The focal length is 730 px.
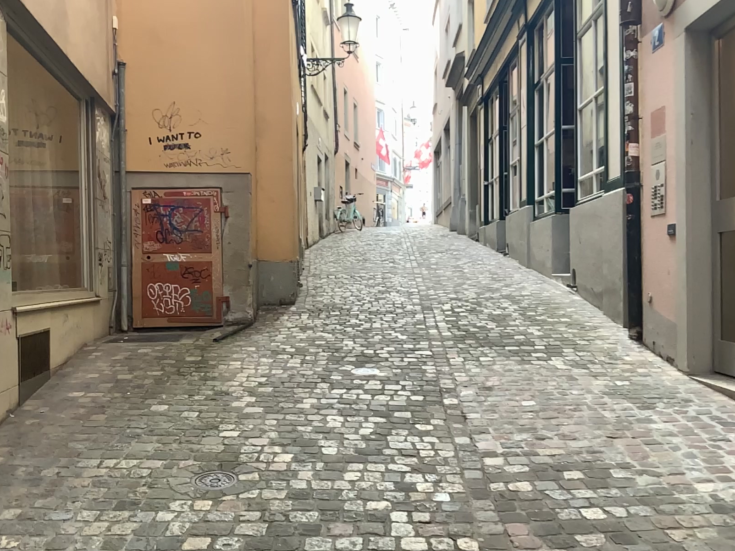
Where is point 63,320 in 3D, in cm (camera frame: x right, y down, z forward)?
(-200, 29, 479)

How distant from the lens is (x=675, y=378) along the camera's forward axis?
15.5ft

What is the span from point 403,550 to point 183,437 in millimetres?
1487

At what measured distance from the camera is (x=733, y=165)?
14.9 ft

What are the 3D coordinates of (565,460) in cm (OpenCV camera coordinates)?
(87, 81, 322)

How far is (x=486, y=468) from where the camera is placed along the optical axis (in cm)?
316

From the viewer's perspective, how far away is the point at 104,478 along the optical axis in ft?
9.80

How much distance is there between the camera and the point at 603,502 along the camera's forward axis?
277 cm

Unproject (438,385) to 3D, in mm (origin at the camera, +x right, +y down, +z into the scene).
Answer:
(432, 673, 4495)

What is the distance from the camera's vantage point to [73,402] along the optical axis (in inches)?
158

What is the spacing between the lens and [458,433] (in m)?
3.62

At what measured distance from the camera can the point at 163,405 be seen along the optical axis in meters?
3.98

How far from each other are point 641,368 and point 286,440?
2.71 m

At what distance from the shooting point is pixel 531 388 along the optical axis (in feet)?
14.5
